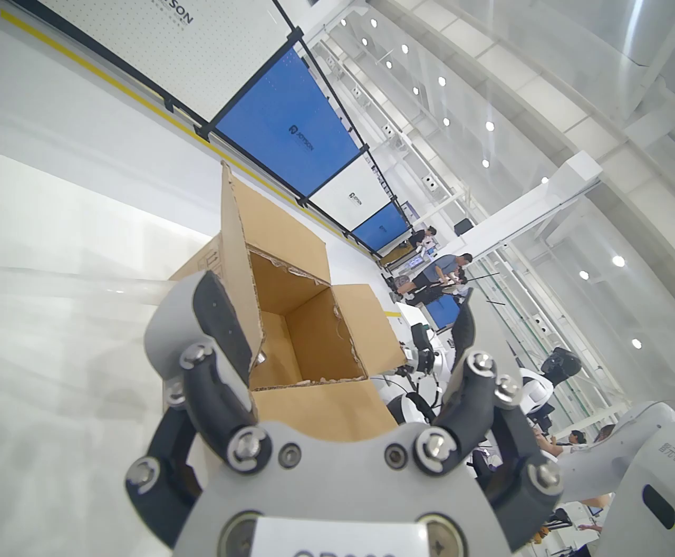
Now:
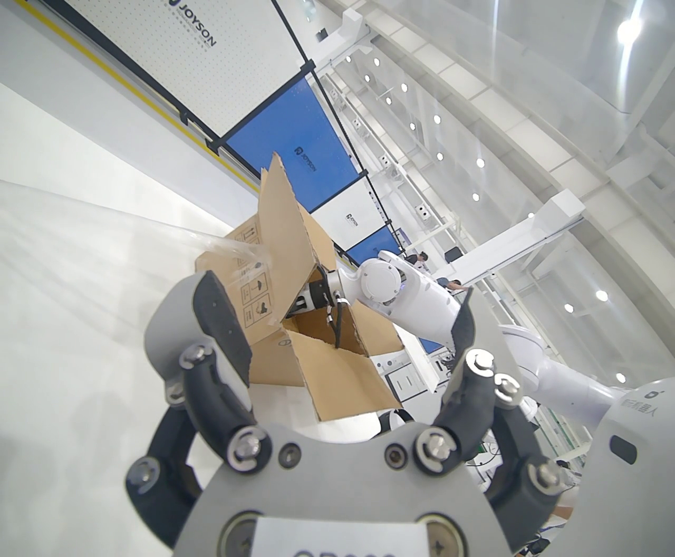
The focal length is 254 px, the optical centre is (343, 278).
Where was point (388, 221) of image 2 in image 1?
[393, 197]
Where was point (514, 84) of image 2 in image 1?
[523, 38]
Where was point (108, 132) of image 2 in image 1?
[88, 131]
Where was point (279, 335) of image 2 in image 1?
hidden
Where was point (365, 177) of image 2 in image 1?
[366, 152]
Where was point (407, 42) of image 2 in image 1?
[405, 0]
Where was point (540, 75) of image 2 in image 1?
[550, 27]
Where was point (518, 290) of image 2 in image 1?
[531, 259]
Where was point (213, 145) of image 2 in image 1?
[203, 131]
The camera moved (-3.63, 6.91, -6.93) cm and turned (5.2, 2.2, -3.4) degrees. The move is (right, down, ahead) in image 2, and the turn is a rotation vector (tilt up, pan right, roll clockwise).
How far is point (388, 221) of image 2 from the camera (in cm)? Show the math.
Match in image 1: (393, 197)
Lens distortion: small
With the camera's turn undone = (393, 197) rotated by (-5.2, -2.2, 3.4) degrees = (386, 225)
Disparity in y = 225 - 221 = 4 px, too small to triangulate
Estimated depth ~ 445.1 cm
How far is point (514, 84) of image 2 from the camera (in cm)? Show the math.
Match in image 1: (523, 38)
Lens distortion: too large to triangulate
Estimated depth ~ 462.4 cm
